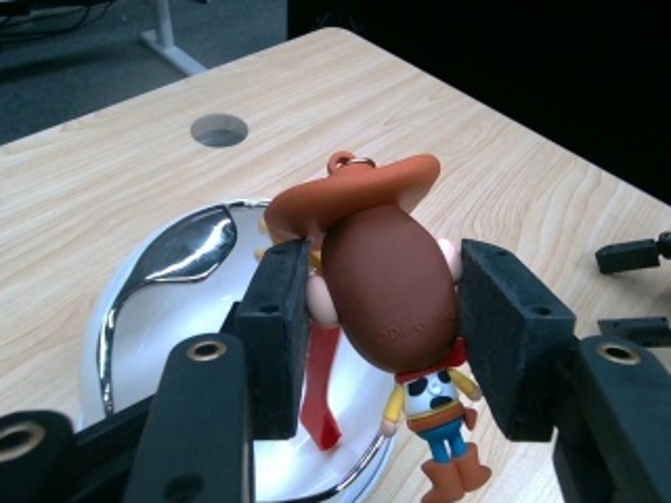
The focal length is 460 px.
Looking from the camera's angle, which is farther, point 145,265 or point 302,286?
point 145,265

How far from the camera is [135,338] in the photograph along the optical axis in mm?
160

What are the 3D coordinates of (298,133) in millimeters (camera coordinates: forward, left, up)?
(412, 33, 108)

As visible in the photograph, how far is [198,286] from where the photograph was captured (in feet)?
0.556

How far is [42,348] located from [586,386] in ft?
0.921

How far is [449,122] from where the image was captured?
18.01 inches

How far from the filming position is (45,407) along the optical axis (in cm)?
23.6

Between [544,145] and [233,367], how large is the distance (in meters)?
0.466

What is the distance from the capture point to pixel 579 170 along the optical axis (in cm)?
43.6

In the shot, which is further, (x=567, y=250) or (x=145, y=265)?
(x=567, y=250)

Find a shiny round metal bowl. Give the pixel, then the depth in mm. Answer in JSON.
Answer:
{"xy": [156, 283], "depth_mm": 159}

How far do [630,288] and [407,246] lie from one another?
33.2 cm

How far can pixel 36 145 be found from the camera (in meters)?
0.357

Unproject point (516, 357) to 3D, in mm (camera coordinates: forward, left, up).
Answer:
(73, -29, -17)

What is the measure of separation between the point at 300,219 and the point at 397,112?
390mm

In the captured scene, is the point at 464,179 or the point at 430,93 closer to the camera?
the point at 464,179

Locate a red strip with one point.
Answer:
[319,386]

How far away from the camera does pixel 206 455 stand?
0.050m

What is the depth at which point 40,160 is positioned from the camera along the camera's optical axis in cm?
34.7
